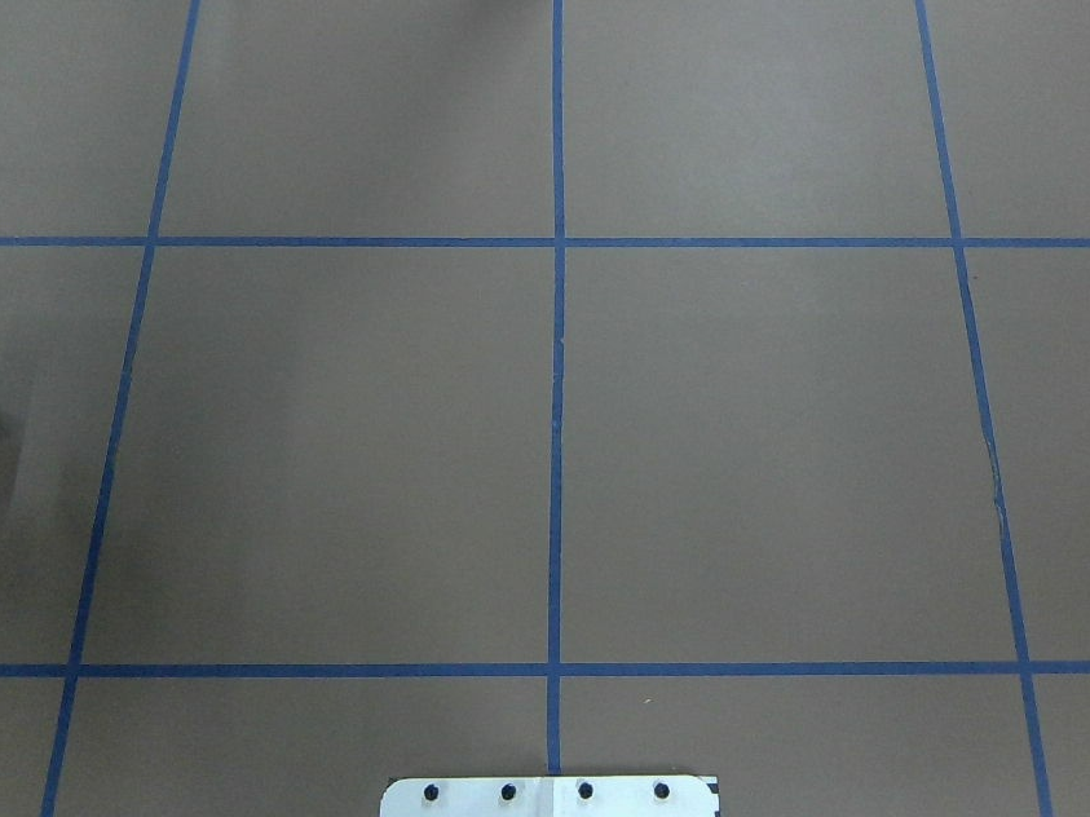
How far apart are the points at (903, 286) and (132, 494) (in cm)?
74.7
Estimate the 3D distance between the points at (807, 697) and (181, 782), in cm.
51.4
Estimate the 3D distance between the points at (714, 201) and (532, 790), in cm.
56.9
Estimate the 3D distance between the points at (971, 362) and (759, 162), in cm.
28.9
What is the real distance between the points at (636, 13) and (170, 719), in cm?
82.9
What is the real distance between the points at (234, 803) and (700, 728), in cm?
37.7
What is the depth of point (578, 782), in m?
0.72
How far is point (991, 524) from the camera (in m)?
0.80
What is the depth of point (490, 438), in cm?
82.8
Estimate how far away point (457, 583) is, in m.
0.78
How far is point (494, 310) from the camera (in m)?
0.87
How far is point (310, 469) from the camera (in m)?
0.82
